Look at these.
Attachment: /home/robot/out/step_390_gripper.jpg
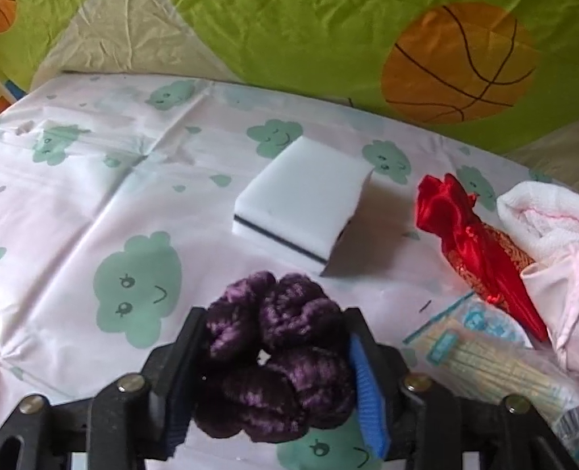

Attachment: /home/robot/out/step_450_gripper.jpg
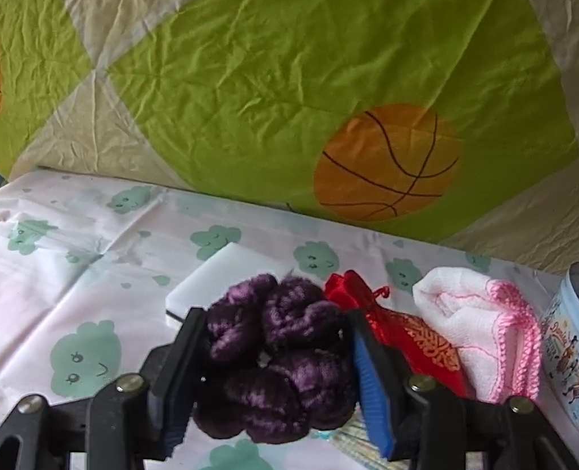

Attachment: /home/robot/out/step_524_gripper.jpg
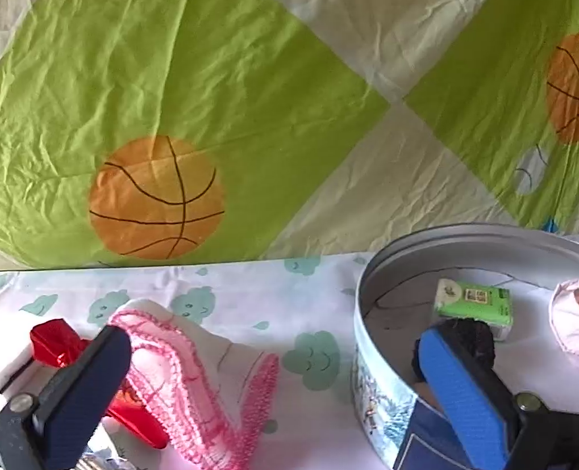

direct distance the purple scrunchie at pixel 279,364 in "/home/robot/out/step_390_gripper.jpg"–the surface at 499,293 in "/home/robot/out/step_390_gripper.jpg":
13.3 centimetres
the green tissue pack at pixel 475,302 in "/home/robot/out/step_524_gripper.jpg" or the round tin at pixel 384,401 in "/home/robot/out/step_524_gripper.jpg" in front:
the round tin
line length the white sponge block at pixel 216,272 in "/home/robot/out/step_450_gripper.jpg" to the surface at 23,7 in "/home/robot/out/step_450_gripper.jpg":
39.6 centimetres
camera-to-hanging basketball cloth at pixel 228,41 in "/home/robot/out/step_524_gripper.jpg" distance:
27.1 centimetres
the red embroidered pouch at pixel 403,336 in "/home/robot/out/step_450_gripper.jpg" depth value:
19.7 centimetres
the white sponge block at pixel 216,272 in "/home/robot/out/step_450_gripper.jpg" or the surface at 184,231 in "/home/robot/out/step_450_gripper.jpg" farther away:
the surface at 184,231 in "/home/robot/out/step_450_gripper.jpg"
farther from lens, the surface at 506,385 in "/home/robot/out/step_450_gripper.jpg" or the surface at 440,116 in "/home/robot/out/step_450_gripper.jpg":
the surface at 440,116 in "/home/robot/out/step_450_gripper.jpg"
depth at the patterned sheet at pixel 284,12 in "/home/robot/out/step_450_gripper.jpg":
26.3 centimetres
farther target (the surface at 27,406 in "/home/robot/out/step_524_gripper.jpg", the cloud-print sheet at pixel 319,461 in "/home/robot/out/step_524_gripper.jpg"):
the cloud-print sheet at pixel 319,461 in "/home/robot/out/step_524_gripper.jpg"
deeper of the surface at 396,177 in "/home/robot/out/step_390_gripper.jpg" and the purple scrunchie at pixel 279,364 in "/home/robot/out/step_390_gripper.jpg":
the surface at 396,177 in "/home/robot/out/step_390_gripper.jpg"
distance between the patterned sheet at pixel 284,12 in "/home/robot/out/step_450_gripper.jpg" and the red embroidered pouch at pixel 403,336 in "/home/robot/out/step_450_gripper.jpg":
27.8 centimetres
